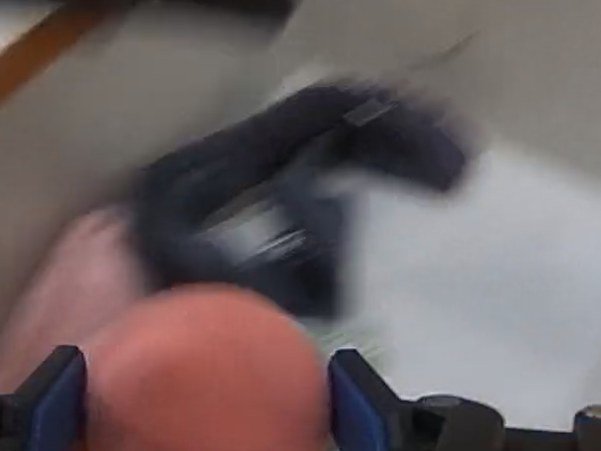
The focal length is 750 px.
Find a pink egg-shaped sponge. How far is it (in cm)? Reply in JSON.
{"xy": [205, 386], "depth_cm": 12.4}
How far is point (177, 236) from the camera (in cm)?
25.9
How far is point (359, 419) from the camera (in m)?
0.12
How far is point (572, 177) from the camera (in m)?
0.27
